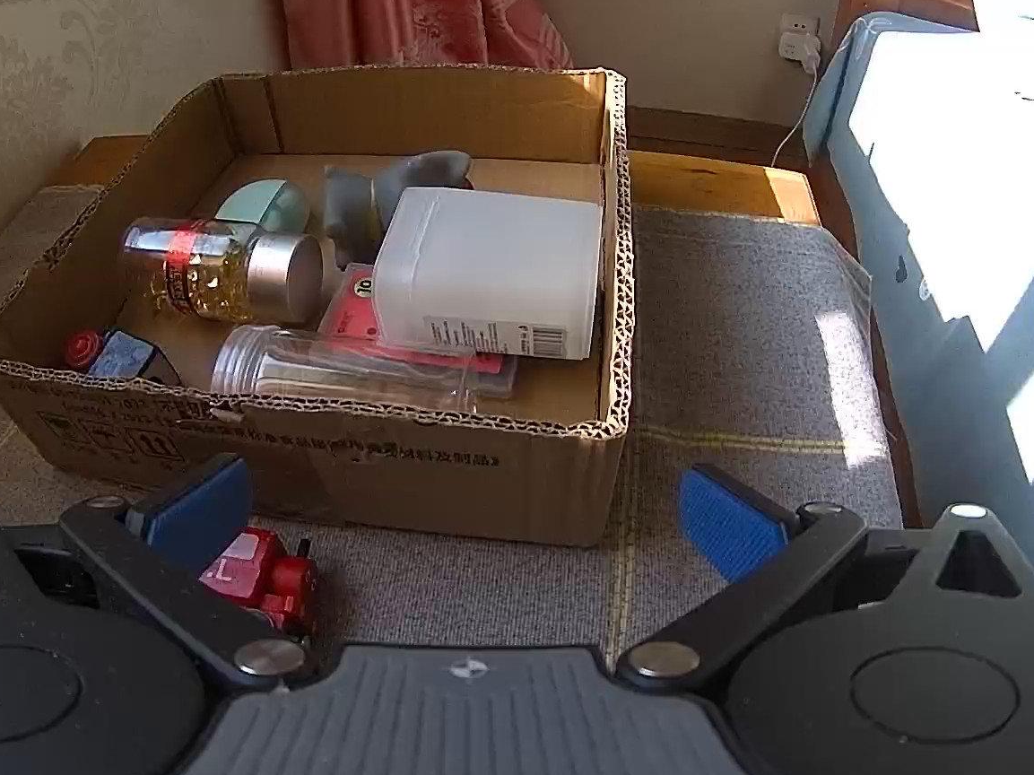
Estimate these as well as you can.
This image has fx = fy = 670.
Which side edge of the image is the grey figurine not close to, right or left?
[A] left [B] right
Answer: [B] right
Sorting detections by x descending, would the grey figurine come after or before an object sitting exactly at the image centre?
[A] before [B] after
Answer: [B] after
